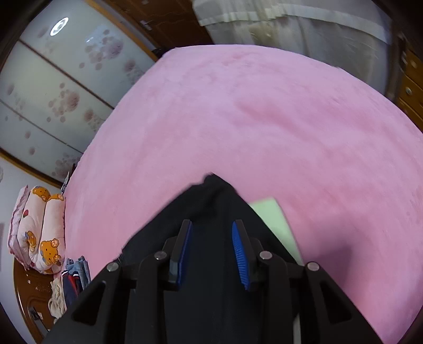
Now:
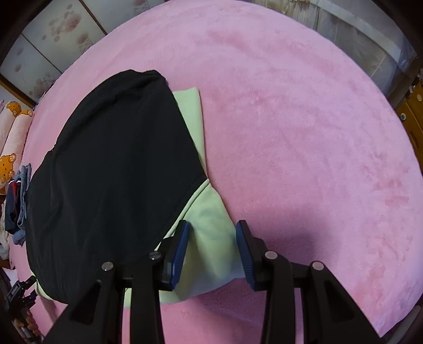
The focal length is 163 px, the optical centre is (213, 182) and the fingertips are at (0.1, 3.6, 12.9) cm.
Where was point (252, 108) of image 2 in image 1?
[328, 210]
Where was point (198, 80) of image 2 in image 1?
[269, 185]
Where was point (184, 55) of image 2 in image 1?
[232, 145]
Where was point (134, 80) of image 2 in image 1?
[202, 197]
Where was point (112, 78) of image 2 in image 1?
[178, 200]
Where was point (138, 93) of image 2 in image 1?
[212, 209]
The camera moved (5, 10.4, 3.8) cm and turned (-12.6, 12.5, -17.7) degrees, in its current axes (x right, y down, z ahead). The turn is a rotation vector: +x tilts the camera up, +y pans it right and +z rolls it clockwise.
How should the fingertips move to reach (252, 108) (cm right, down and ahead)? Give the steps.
Same point in image 1: (328, 210)
Lens distortion: too large to triangulate
Estimated depth ≈ 15.0 cm
Right of the camera ≈ 4.0 cm
Down from the camera ≈ -7.6 cm
Offset = (right, down, depth) - fingertips = (4.0, -7.6, 15.0) - (0.1, 3.6, 12.9) = (3.9, -11.2, 2.1) cm
Between the fingers? no
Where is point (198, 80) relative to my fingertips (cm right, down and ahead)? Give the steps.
Same point in image 1: (269, 185)
Lens distortion: too large to triangulate
Estimated depth ≈ 17.7 cm
Right of the camera ≈ -1.9 cm
Down from the camera ≈ -12.9 cm
Offset = (right, down, depth) - fingertips = (-1.9, -12.9, 17.7) - (0.1, 3.6, 12.9) = (-2.0, -16.5, 4.8) cm
Between the fingers? no
